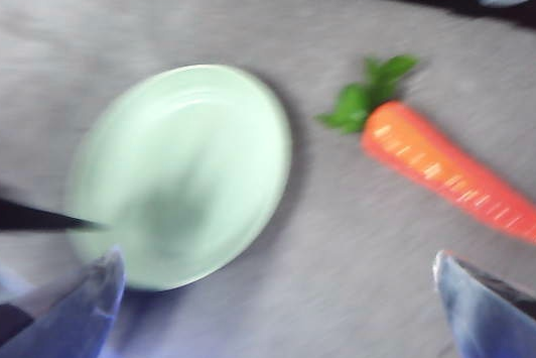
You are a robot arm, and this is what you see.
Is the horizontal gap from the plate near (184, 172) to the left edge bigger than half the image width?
no
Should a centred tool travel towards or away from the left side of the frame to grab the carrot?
away from
